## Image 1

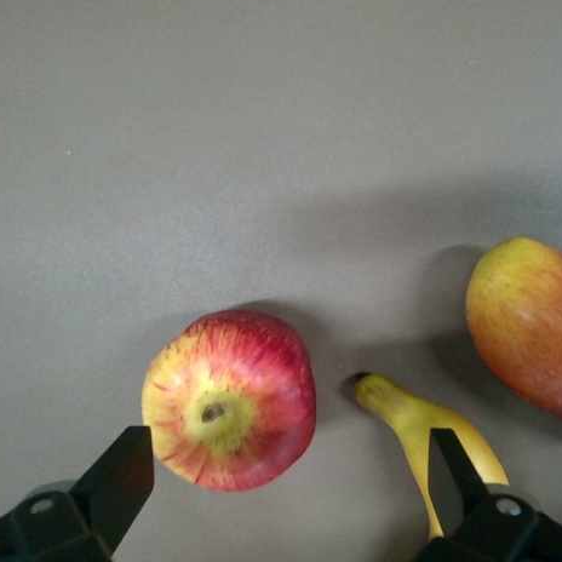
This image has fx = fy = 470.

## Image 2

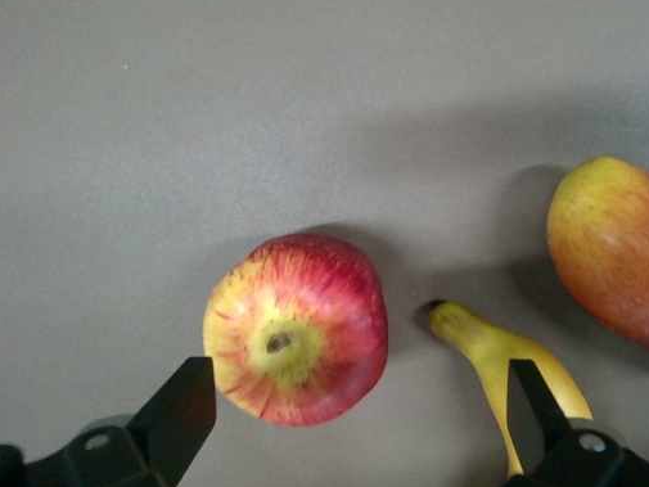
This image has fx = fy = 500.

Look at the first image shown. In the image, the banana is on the right.
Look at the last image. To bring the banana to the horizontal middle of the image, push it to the left.
